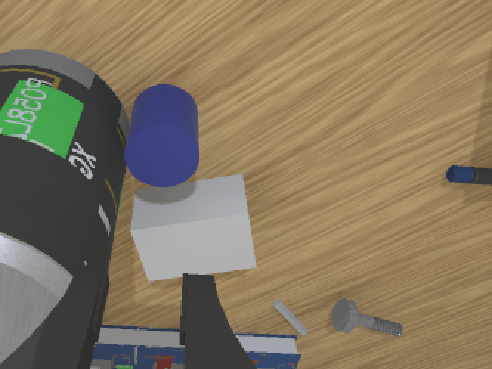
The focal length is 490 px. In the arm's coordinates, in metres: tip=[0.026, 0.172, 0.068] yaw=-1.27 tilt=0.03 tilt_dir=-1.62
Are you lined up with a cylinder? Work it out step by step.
Cylinder: pixel (163, 136)
Spot straight below the gripper: (163, 76)
Gap right in the picture ≈ 0.001 m
Gap up in the picture ≈ -0.009 m
Picture right, in the arm's axes = (cos(yaw), sin(yaw)) = (cos(-1.27), sin(-1.27)) = (0.296, -0.955)
Picture up, in the arm's axes = (-sin(yaw), cos(yaw)) = (0.955, 0.296)
Move = gap right · picture right + gap up · picture up = 0.001 · (0.296, -0.955) + (-0.009) · (0.955, 0.296) = (-0.008, -0.004) m
New position = tip + move = (0.026, 0.172) + (-0.008, -0.004) = (0.018, 0.168) m
Length of the move = √((-0.008)² + (-0.004)²) = 0.009 m
Lined up (within 0.02 m)? 0.009 < 0.02, so yes
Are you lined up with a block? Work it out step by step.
Block: pixel (192, 228)
Spot straight below the gripper: (163, 76)
Gap right in the picture ≈ 0.014 m
Gap up in the picture ≈ -0.058 m
Picture right, in the arm's axes = (cos(yaw), sin(yaw)) = (cos(-1.27), sin(-1.27)) = (0.296, -0.955)
Picture up, in the arm's axes = (-sin(yaw), cos(yaw)) = (0.955, 0.296)
Move = gap right · picture right + gap up · picture up = 0.014 · (0.296, -0.955) + (-0.058) · (0.955, 0.296) = (-0.051, -0.031) m
New position = tip + move = (0.026, 0.172) + (-0.051, -0.031) = (-0.025, 0.141) m
Length of the move = √((-0.051)² + (-0.031)²) = 0.060 m
Lined up (within 0.02 m)? 0.060 ≥ 0.02, so no
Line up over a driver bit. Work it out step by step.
Driver bit: pixel (290, 318)
Spot straight below the gripper: (163, 76)
Gap right in the picture ≈ 0.077 m
Gap up in the picture ≈ -0.151 m
Picture right, in the arm's axes = (cos(yaw), sin(yaw)) = (cos(-1.27), sin(-1.27)) = (0.296, -0.955)
Picture up, in the arm's axes = (-sin(yaw), cos(yaw)) = (0.955, 0.296)
Move = gap right · picture right + gap up · picture up = 0.077 · (0.296, -0.955) + (-0.151) · (0.955, 0.296) = (-0.121, -0.118) m
New position = tip + move = (0.026, 0.172) + (-0.121, -0.118) = (-0.095, 0.054) m
Length of the move = √((-0.121)² + (-0.118)²) = 0.169 m
Already lined up (within 0.02 m)? 0.169 ≥ 0.02, so no
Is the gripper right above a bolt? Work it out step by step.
Bolt: pixel (350, 318)
Spot straight below the gripper: (163, 76)
Gap right in the picture ≈ 0.107 m
Gap up in the picture ≈ -0.136 m
Picture right, in the arm's axes = (cos(yaw), sin(yaw)) = (cos(-1.27), sin(-1.27)) = (0.296, -0.955)
Picture up, in the arm's axes = (-sin(yaw), cos(yaw)) = (0.955, 0.296)
Move = gap right · picture right + gap up · picture up = 0.107 · (0.296, -0.955) + (-0.136) · (0.955, 0.296) = (-0.098, -0.142) m
New position = tip + move = (0.026, 0.172) + (-0.098, -0.142) = (-0.072, 0.030) m
Length of the move = √((-0.098)² + (-0.142)²) = 0.173 m
Lined up (within 0.02 m)? 0.173 ≥ 0.02, so no
